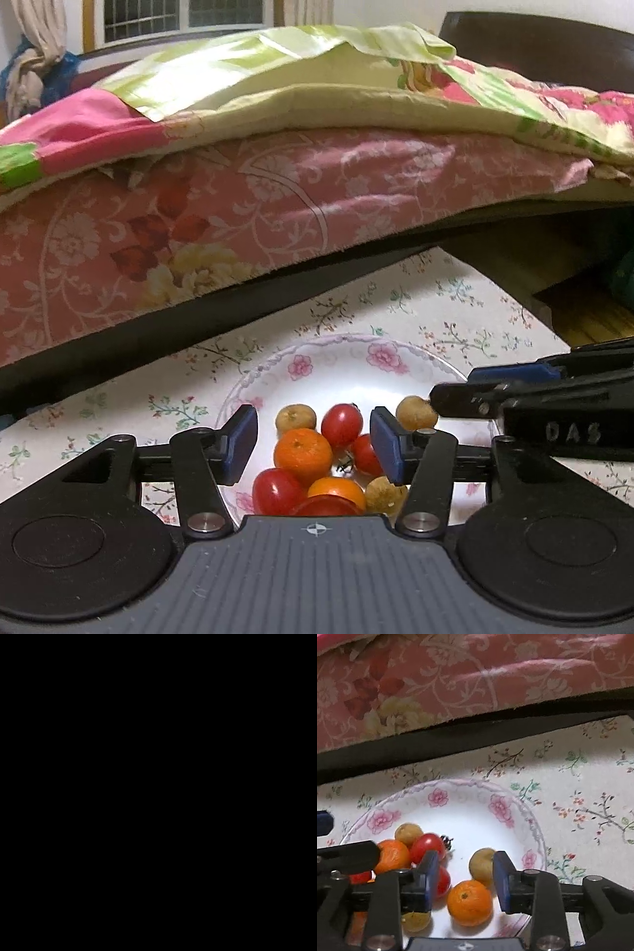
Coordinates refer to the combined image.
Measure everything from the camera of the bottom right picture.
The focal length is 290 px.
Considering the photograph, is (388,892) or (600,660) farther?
(600,660)

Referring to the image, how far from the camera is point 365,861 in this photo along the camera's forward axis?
15.5 centimetres

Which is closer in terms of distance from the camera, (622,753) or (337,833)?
(622,753)

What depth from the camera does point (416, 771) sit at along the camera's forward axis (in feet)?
1.12

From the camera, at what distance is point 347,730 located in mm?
329

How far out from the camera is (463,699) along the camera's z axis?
28.8 centimetres

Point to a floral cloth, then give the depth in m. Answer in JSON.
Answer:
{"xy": [617, 800], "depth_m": 0.245}

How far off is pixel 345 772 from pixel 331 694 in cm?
11.3

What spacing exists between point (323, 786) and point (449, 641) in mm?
263

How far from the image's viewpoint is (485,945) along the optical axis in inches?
2.25

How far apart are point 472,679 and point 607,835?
0.640 feet

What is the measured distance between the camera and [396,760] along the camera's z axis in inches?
13.84

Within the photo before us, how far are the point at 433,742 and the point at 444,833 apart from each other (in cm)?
11.9

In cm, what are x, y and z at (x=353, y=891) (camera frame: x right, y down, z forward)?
(-3.9, 3.2, 8.5)

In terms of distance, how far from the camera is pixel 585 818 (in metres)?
0.24

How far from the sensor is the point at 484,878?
198mm

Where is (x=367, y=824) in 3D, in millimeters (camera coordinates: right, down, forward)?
(-104, 31, 263)

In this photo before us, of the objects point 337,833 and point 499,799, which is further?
point 337,833
